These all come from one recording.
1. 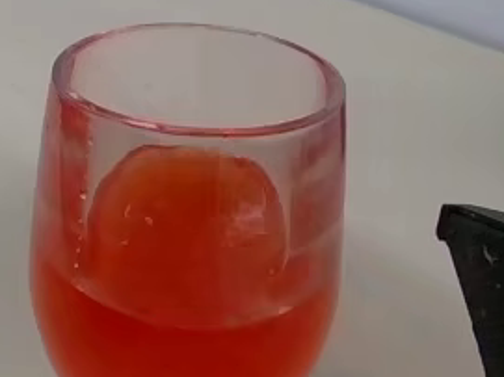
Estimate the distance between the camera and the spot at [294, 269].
about 5.7 inches
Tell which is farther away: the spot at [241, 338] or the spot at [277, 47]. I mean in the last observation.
the spot at [277, 47]
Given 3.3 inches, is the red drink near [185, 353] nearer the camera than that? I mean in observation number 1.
no
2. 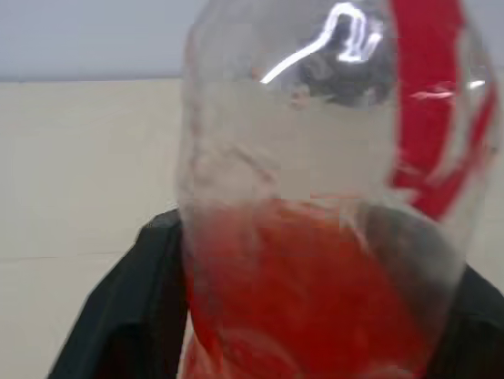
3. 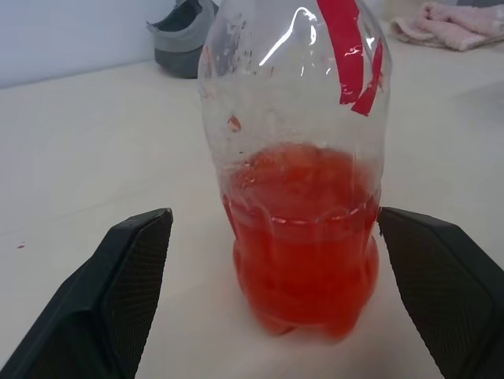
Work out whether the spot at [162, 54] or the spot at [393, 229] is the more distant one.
the spot at [162, 54]
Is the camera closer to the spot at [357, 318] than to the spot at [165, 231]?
no
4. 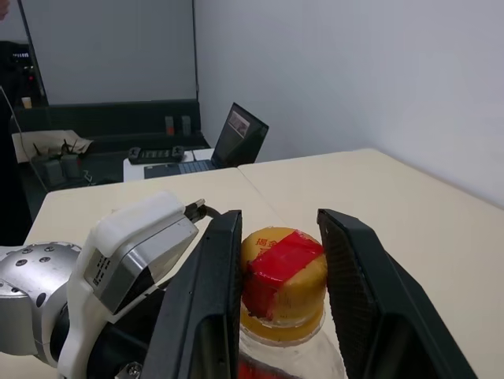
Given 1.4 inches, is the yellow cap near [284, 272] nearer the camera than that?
no
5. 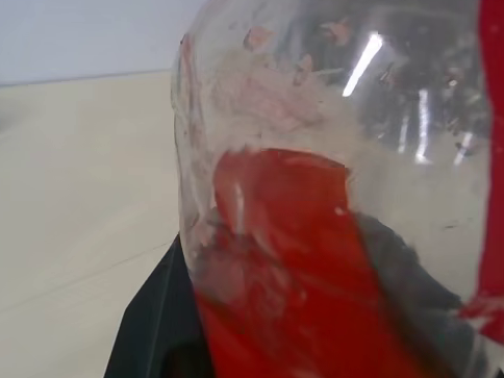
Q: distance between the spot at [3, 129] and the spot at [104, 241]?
about 8.7 inches
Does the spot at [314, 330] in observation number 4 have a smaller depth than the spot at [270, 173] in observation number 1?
yes
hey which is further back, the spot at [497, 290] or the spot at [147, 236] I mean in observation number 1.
the spot at [147, 236]
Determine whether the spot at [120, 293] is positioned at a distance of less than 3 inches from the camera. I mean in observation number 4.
no
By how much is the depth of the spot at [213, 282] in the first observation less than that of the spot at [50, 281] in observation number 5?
4.5 inches
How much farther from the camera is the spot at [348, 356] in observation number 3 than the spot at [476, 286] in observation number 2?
1.9 inches
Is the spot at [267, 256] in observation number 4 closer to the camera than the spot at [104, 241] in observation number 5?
yes
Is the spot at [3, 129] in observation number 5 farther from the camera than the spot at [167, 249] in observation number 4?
yes
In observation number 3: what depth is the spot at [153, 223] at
about 3.4 inches
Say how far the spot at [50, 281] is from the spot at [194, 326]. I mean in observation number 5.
about 8.7 inches
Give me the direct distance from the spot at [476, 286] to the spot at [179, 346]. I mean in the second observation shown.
about 2.5 inches
